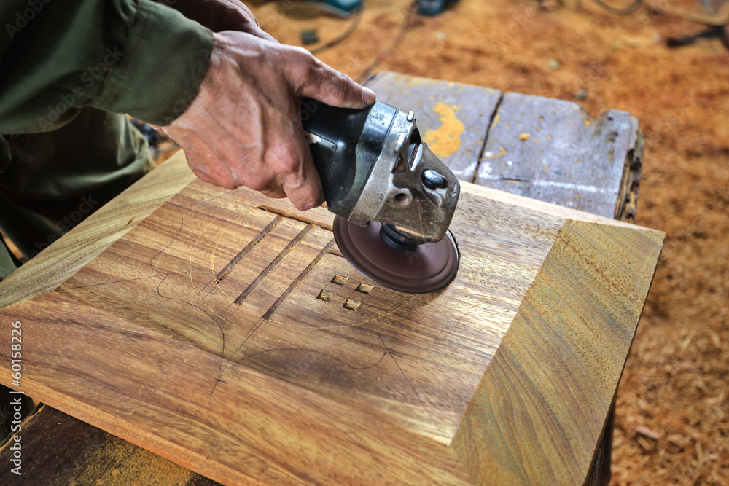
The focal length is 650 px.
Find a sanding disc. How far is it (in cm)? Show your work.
Pixel: (396, 261)
Edges: (335, 240), (455, 275)
Apparent size = √((455 − 335)² + (275 − 240)²) = 125 px
Actual size ≈ 10.2 cm
Depth = focal length × actual size / apparent size = 650 × 10.2 / 125 = 53.0 cm
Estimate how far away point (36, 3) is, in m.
0.38
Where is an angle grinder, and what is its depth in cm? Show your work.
Pixel: (384, 194)
Edges: (311, 99), (435, 288)
Apparent size = √((435 − 311)² + (288 − 99)²) = 226 px
Actual size ≈ 16.3 cm
Depth = focal length × actual size / apparent size = 650 × 16.3 / 226 = 46.9 cm
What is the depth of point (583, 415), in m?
0.44
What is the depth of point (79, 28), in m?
0.38
